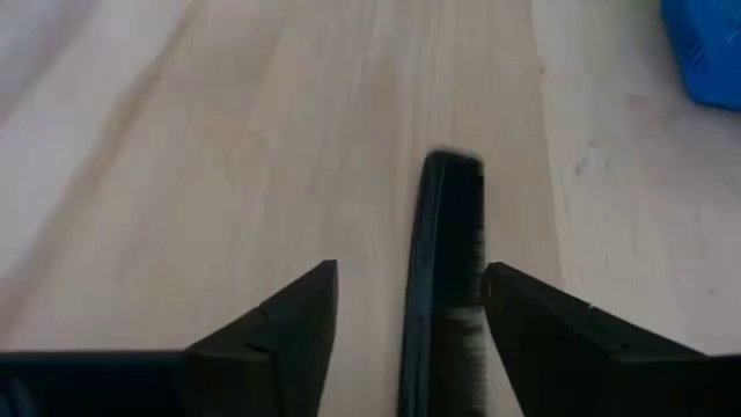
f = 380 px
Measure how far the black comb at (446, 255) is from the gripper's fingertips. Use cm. 4.0 cm
